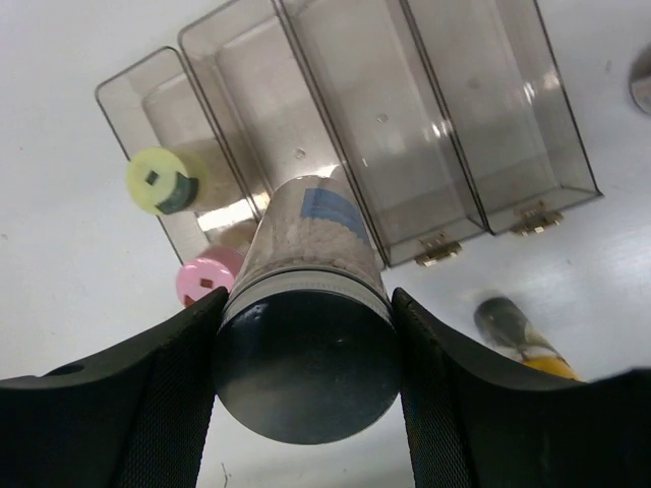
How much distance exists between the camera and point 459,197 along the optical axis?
35.2 centimetres

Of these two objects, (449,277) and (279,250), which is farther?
(449,277)

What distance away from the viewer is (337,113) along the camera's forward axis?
0.351 m

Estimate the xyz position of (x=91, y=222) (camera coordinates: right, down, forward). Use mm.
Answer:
(-240, -26, 406)

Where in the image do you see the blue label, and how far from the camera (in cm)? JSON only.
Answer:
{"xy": [334, 208], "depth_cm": 17.3}

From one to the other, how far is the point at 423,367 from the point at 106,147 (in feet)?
1.293

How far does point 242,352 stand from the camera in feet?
0.360

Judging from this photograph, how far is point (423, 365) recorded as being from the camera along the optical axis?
100mm

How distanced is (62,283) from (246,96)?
28.4 cm

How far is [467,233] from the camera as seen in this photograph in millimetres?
329

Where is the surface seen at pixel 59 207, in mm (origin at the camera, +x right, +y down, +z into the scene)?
(-274, -41, 407)

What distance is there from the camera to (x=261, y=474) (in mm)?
446

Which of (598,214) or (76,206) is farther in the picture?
(76,206)

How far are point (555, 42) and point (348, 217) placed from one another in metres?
0.271

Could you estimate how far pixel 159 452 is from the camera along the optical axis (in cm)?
8.7

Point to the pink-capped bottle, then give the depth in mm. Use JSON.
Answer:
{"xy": [201, 280], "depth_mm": 283}

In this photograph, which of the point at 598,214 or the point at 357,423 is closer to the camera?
the point at 357,423

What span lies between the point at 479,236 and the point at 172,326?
12.25 inches

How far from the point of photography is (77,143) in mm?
389
